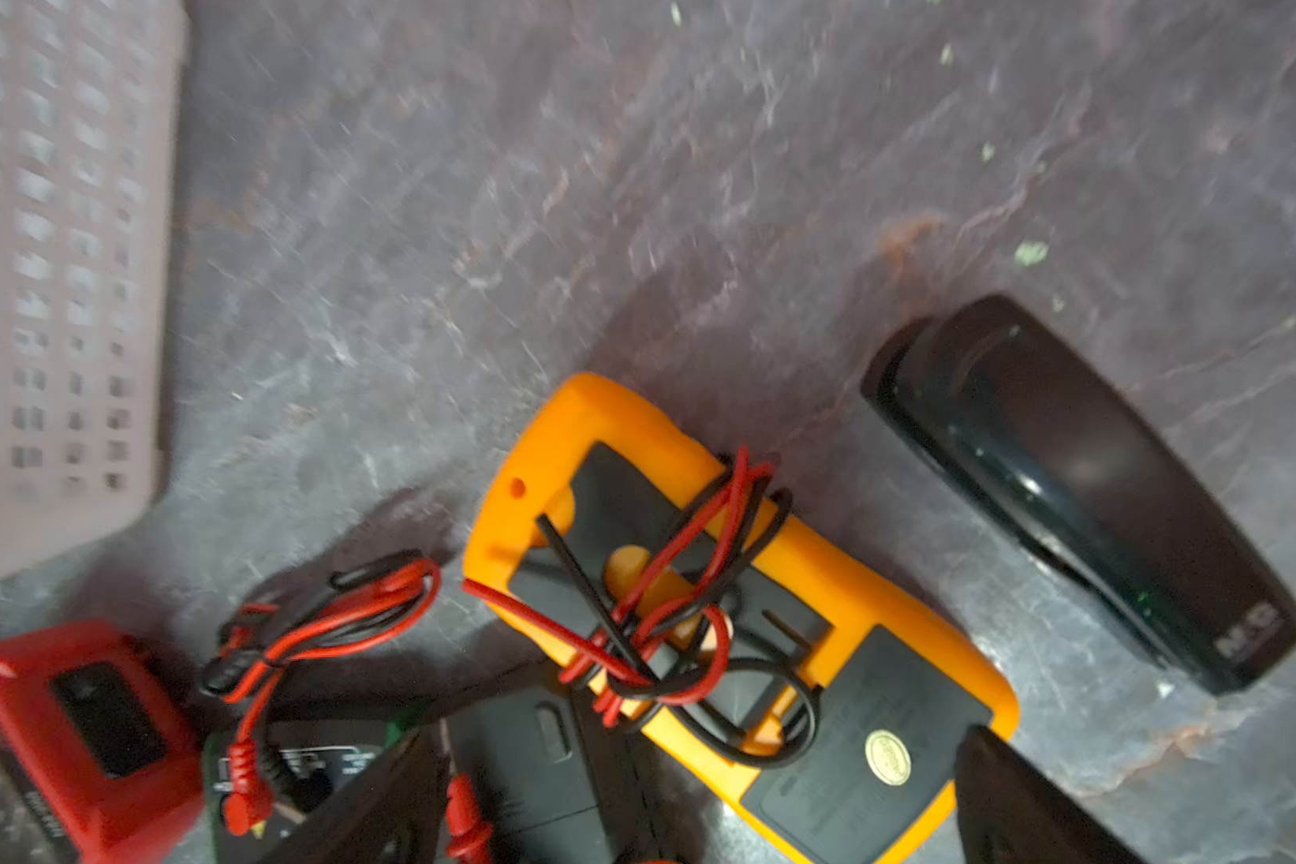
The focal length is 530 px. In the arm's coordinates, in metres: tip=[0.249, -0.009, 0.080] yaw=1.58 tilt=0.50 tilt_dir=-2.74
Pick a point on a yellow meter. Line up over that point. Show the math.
Yellow meter: pixel (729, 619)
Where the gripper would land: (714, 702)
Offset right in the image ≈ 0.002 m
Offset up in the image ≈ 0.015 m
Image right, in the arm's axes = (cos(yaw), sin(yaw)) = (cos(1.58), sin(1.58)) = (-0.009, 1.000)
Image up, in the arm's axes = (-sin(yaw), cos(yaw)) = (-1.000, -0.009)
Move = offset right × image right + offset up × image up = 0.002 × (-0.009, 1.000) + 0.015 × (-1.000, -0.009) = (-0.015, 0.002) m
New position = tip + move = (0.249, -0.009) + (-0.015, 0.002) = (0.234, -0.007) m
Length of the move = √((-0.015)² + 0.002²) = 0.015 m
Lined up to begin with (within 0.02 m)? 0.015 < 0.02, so yes
